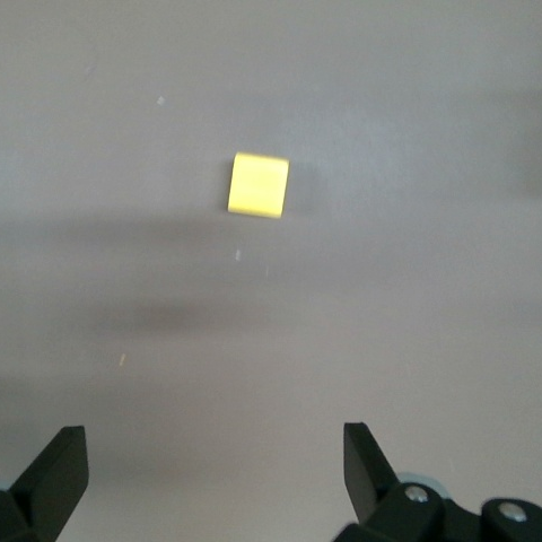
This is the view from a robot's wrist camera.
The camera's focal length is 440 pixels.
Prompt: Straight-line distance, gripper fingertips to the block located at (x=258, y=175)?
Response: 28 cm

